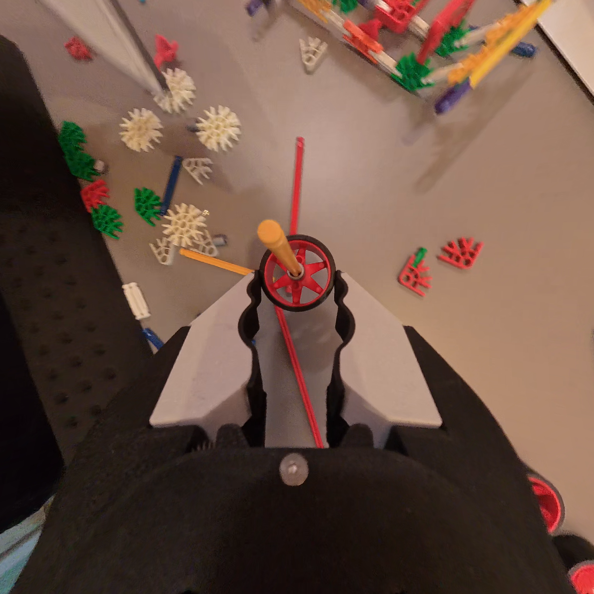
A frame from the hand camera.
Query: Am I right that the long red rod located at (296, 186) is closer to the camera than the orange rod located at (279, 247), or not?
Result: No.
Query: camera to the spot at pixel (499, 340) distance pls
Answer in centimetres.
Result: 18.8 cm.
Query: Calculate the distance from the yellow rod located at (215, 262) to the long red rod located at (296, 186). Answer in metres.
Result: 0.093 m.
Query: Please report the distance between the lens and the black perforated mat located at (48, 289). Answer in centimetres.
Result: 21.4 cm.
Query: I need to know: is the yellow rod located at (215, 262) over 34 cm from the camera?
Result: No.
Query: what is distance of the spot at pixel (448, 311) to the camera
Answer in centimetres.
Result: 19.4 cm.
